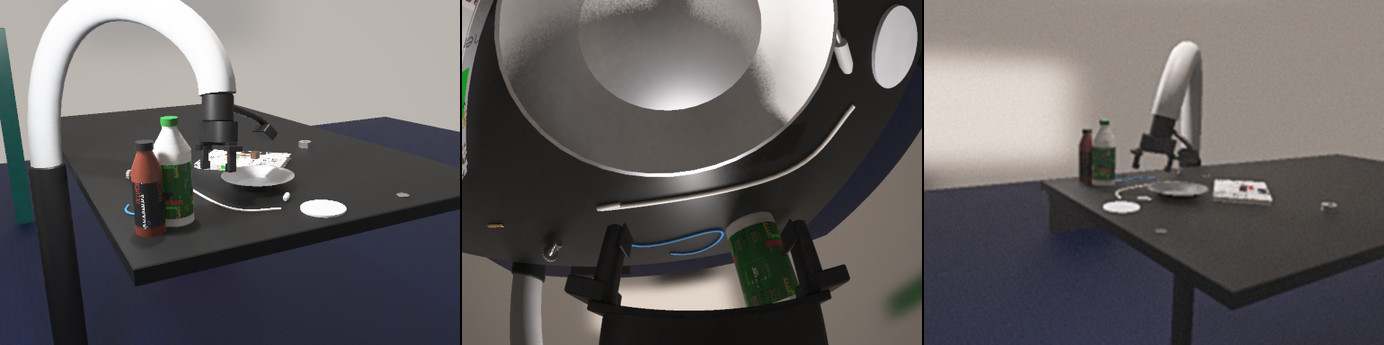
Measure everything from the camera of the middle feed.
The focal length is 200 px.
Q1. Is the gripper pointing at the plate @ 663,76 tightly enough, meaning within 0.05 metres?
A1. nope

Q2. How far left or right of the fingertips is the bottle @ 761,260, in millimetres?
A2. right 67 millimetres

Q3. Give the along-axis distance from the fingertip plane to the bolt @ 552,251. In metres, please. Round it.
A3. 0.02 metres

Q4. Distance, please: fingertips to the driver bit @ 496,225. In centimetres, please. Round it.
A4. 27 centimetres

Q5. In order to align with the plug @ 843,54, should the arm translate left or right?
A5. right

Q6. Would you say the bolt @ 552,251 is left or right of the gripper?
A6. left

